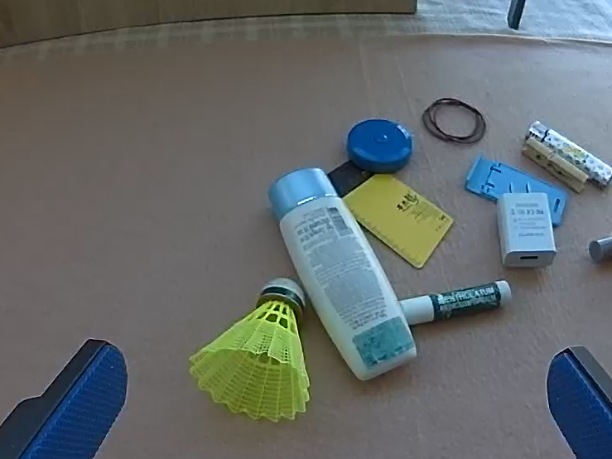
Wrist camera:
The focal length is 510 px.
Hey, how wide's the white lotion bottle at x=346, y=286? Reply in plain English.
Answer:
Around 4.7 cm, I'd say.
To grasp the blue round lid at x=378, y=143, what opening width is needed? Reply in plain English.
Answer:
Looks like 4.9 cm.
How far into the scene is the blue round lid at x=378, y=143, counting from the camera? Reply in plain English.
Answer:
The blue round lid at x=378, y=143 sits about 38.2 cm away.
Can you tell how far the yellow shuttlecock at x=254, y=372 is from the camera? Reply in plain English.
Answer:
Close to 23.6 cm.
